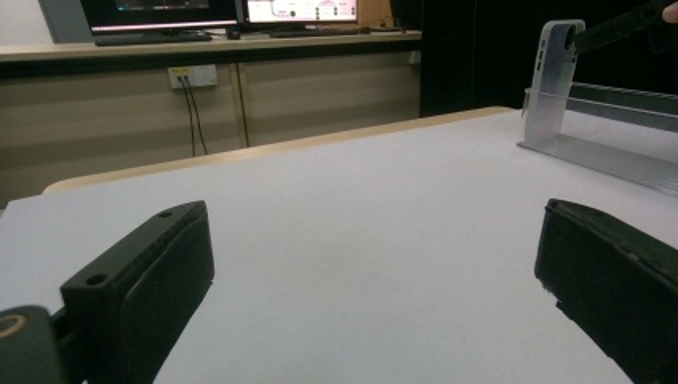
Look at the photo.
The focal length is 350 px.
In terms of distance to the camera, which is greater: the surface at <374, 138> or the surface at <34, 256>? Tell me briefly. The surface at <374, 138> is the more distant one.
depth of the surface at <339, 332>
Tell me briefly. It's 0.200 meters away.
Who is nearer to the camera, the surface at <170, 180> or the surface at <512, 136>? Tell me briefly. That would be the surface at <170, 180>.
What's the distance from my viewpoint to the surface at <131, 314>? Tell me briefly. I'd estimate 0.060 meters.
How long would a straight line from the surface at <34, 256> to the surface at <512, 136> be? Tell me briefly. Estimated: 0.543 meters.
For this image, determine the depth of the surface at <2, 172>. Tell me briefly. That's 1.153 meters.
